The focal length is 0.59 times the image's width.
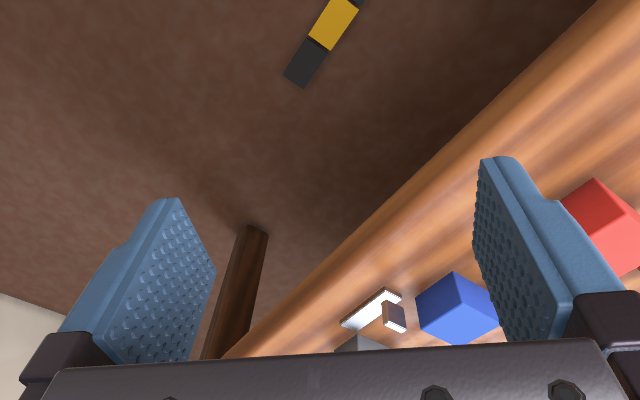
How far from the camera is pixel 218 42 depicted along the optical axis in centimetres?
101.5

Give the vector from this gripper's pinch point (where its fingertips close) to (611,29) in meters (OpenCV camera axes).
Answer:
(0.203, -0.129, 0.140)

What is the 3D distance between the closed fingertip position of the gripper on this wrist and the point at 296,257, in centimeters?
141.3

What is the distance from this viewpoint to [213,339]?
1.05m

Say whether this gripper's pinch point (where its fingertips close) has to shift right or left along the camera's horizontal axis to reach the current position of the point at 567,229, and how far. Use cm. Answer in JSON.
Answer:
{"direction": "right", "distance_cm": 5.1}

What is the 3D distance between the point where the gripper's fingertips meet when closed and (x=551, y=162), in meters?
0.29

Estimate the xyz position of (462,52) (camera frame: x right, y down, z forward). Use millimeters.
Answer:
(374, -387, 1005)

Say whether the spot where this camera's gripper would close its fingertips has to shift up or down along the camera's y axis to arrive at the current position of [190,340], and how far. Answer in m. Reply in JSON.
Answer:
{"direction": "down", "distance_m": 0.038}

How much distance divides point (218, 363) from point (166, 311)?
52 millimetres

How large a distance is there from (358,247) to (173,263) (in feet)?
1.06

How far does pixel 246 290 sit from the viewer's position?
120.7cm

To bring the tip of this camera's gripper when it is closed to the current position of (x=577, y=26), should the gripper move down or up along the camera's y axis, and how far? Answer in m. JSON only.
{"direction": "up", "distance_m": 0.143}

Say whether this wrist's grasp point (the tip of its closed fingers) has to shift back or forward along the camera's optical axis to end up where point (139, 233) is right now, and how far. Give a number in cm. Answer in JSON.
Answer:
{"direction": "back", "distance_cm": 1.8}

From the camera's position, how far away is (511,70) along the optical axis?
1.03 meters

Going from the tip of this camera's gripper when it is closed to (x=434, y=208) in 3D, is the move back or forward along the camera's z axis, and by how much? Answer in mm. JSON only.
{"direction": "forward", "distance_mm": 243}

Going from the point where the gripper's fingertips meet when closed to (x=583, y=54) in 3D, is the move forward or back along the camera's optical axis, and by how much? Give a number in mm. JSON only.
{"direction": "forward", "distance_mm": 152}

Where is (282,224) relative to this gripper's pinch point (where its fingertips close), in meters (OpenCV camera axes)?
(-0.142, 0.083, 1.284)

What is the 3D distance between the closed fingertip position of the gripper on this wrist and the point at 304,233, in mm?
1315

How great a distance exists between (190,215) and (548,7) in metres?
1.25

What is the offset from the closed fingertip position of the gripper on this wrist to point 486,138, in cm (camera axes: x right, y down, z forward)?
(14.0, -6.1, 19.9)
